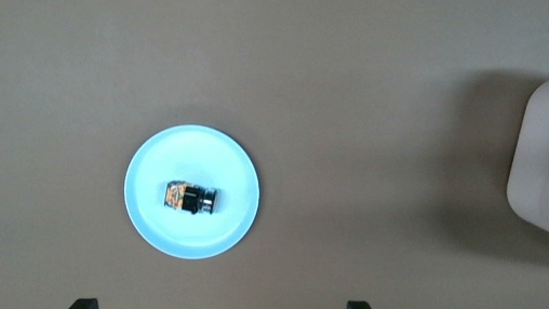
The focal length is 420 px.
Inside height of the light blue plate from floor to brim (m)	0.012 m
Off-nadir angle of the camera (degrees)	5°
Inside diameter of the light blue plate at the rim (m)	0.175 m
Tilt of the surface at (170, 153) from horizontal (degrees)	3°
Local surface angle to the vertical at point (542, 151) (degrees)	9°
